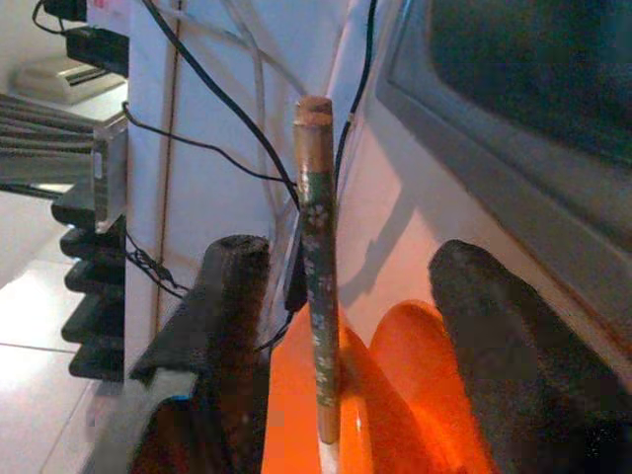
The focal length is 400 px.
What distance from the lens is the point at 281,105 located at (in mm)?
421

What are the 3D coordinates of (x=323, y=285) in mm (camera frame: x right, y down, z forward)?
(1, 11, 92)

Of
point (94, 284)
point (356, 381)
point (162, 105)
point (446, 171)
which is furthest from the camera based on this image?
point (94, 284)

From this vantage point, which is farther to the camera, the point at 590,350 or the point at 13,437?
the point at 13,437

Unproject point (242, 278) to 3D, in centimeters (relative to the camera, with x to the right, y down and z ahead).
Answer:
(-1.6, 0.9, 8.5)

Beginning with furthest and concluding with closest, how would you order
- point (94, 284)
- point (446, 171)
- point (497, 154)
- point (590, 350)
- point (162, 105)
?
point (94, 284)
point (162, 105)
point (446, 171)
point (497, 154)
point (590, 350)

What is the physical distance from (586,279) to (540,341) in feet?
0.200

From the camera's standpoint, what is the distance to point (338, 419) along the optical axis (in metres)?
0.117

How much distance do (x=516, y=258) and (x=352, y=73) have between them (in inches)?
12.99

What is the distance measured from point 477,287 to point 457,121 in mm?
159

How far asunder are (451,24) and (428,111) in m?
0.089

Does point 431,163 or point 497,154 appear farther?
point 431,163

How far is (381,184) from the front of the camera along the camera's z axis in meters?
0.322

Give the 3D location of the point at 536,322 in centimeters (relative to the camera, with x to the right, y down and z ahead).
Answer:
(3.7, 1.4, 6.7)

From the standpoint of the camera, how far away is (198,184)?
453 millimetres

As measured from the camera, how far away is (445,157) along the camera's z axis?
216mm

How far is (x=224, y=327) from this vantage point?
0.220ft

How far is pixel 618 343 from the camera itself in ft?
0.318

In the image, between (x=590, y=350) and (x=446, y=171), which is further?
(x=446, y=171)

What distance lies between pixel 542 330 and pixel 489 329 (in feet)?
0.033

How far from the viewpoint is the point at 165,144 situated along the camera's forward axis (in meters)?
0.427

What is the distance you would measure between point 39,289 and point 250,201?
2.378ft

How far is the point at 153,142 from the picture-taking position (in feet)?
1.389
